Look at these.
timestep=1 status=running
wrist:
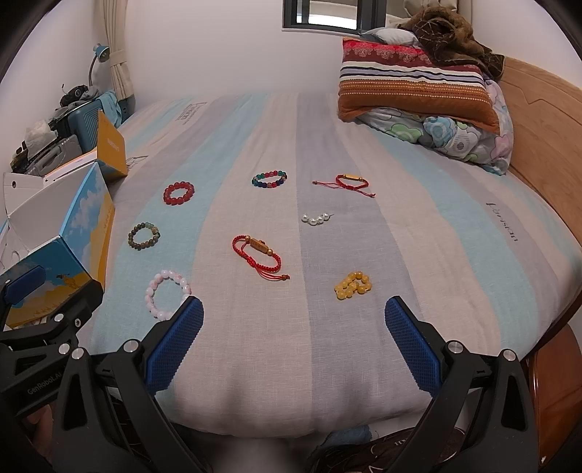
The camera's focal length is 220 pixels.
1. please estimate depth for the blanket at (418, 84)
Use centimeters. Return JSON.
{"estimate_cm": 58.1}
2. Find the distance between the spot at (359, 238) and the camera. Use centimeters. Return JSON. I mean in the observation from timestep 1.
{"estimate_cm": 32.6}
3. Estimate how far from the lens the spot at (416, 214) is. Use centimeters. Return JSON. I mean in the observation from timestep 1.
{"estimate_cm": 37.9}
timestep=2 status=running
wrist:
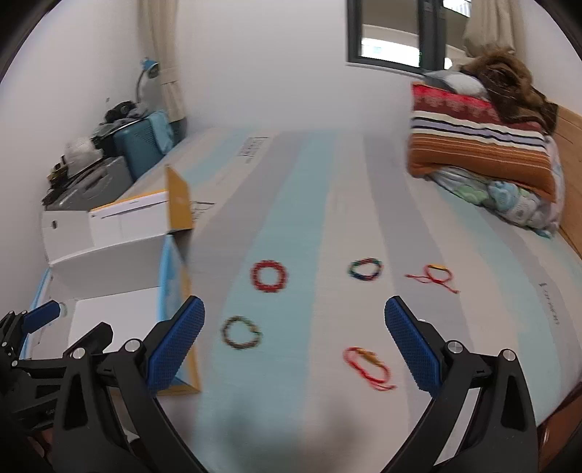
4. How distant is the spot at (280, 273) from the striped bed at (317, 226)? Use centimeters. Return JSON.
{"estimate_cm": 17.5}
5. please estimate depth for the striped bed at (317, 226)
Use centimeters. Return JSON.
{"estimate_cm": 54.5}
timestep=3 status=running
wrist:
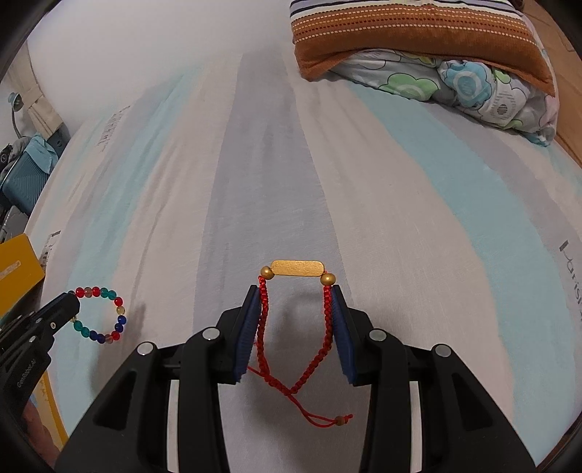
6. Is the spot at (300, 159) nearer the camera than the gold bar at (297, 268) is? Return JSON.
{"estimate": false}
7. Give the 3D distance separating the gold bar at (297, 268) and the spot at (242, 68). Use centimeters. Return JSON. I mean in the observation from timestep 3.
{"estimate_cm": 71.9}
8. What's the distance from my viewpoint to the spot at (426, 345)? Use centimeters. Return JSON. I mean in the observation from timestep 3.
{"estimate_cm": 15.1}
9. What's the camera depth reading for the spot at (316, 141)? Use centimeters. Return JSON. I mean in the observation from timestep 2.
{"estimate_cm": 102.0}
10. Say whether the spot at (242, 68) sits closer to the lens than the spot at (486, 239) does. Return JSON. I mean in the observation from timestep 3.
{"estimate": false}
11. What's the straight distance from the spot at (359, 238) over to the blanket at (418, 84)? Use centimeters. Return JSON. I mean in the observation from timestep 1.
{"estimate_cm": 70.3}
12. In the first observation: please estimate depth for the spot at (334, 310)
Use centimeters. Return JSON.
{"estimate_cm": 24.4}
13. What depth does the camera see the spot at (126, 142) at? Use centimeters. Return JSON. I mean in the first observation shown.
{"estimate_cm": 69.0}
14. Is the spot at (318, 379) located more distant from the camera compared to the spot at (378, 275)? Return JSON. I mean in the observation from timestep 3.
{"estimate": false}
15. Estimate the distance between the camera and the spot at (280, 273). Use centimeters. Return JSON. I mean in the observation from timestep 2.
{"estimate_cm": 42.2}
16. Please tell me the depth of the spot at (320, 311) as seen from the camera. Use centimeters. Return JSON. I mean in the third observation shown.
{"estimate_cm": 18.1}
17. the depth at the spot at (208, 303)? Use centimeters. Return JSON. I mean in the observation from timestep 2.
{"estimate_cm": 36.4}
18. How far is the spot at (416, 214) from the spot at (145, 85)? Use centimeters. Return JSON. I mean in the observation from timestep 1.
{"estimate_cm": 155.6}
